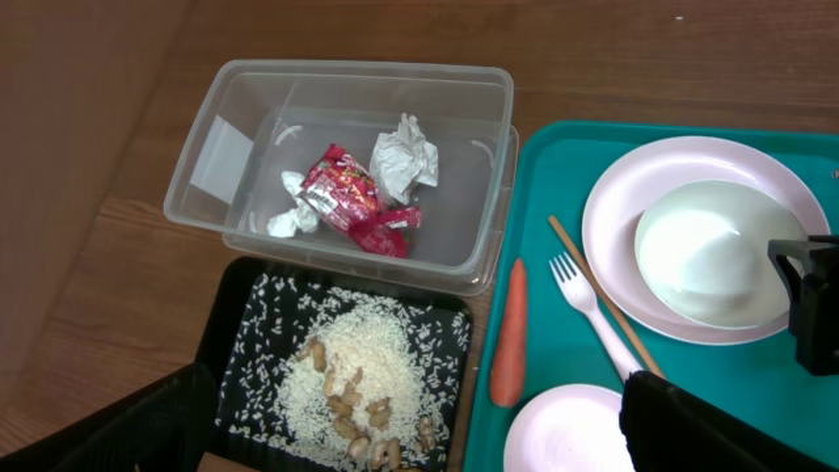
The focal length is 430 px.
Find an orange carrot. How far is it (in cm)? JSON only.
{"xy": [507, 373], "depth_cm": 36.0}
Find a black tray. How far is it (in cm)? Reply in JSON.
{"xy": [231, 446], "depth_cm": 42.6}
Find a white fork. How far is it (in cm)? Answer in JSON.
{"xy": [572, 282], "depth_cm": 38.6}
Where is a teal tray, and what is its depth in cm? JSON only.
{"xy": [747, 378], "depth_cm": 33.6}
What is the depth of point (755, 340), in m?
0.329
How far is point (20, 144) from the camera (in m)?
0.500
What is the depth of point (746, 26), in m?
0.429
